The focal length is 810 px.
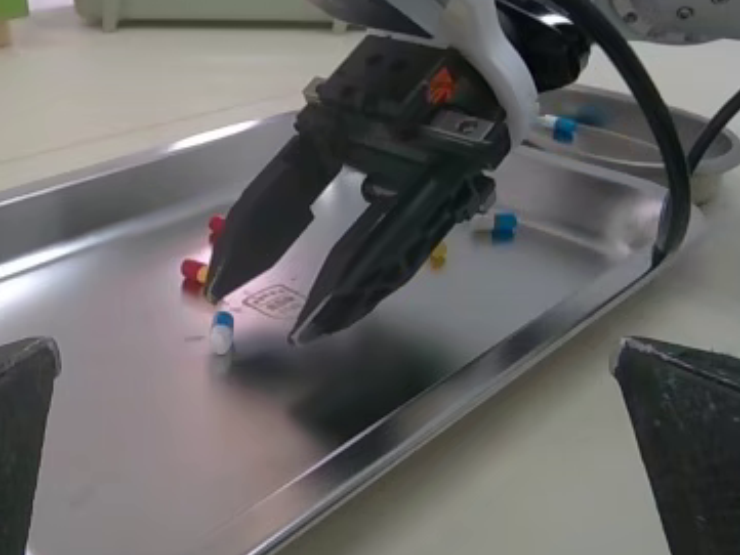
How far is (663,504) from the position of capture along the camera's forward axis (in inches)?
3.77

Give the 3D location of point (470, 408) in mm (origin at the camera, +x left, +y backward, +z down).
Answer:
(-26, -211, 34)

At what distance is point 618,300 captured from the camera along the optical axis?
27.6 cm

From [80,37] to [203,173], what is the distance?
1.270ft

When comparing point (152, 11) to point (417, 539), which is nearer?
point (417, 539)

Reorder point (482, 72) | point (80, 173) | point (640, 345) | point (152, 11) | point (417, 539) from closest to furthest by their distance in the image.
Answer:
point (640, 345) < point (417, 539) < point (482, 72) < point (80, 173) < point (152, 11)

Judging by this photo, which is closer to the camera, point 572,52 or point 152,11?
point 572,52

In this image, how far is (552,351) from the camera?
0.248m

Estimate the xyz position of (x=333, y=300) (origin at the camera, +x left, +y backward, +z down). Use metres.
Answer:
(0.011, -0.243, 0.007)

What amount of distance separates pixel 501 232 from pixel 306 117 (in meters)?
0.114

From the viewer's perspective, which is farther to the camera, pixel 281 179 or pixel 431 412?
pixel 281 179

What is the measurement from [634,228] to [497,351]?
129 millimetres

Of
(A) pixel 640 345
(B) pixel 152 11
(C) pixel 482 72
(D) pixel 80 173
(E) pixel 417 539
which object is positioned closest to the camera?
(A) pixel 640 345

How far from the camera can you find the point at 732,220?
14.69 inches

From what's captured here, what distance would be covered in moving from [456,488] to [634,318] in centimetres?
12.0

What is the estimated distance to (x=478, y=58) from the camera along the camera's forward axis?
0.801 ft

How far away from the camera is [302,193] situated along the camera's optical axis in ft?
0.908

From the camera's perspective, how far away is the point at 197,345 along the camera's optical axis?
0.262m

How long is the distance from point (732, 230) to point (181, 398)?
251 millimetres

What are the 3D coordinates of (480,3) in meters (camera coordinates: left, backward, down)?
(-0.032, -0.237, -0.079)

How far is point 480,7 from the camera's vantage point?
0.237 m

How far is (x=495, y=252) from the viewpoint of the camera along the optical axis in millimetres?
338

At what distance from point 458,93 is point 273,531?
0.148 m
